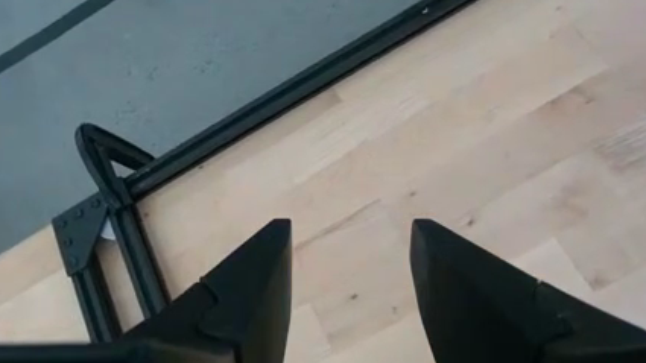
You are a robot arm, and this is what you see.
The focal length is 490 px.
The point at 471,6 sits 44.2 cm from the camera.
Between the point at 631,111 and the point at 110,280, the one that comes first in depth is the point at 631,111.
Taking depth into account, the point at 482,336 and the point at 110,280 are 45.0 cm apart.
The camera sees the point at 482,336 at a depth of 7.4 cm.
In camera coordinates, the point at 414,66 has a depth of 44.2 cm.
